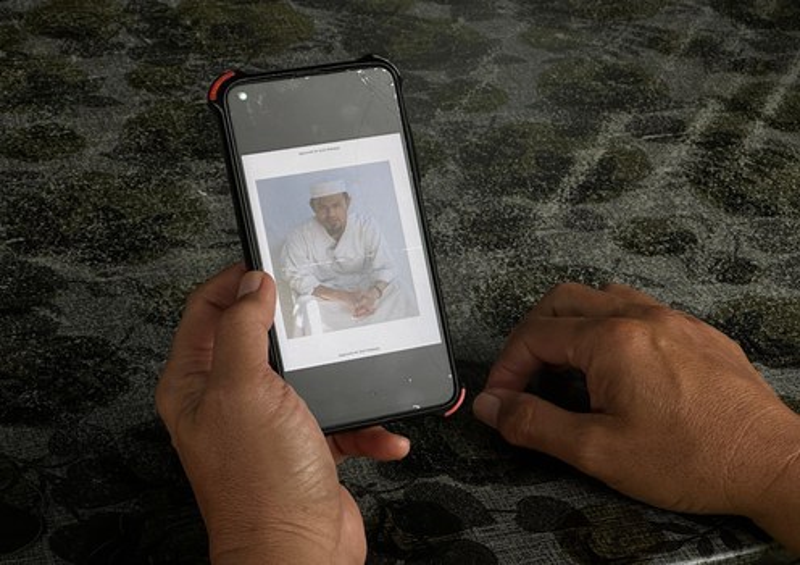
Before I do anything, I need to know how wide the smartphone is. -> The span of the smartphone from edge to edge is 7.9 centimetres.
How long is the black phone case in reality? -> Lengthwise, the black phone case comes in at around 16.6 centimetres.
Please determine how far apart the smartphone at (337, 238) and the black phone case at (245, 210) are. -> From the smartphone at (337, 238) to the black phone case at (245, 210) it is 4.3 centimetres.
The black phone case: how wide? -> A grasp on the black phone case requires a jaw opening of about 8.4 centimetres.
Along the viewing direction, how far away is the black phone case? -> From the lens, the black phone case is about 69.5 centimetres away.
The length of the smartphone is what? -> The actual length of the smartphone is close to 16.0 centimetres.
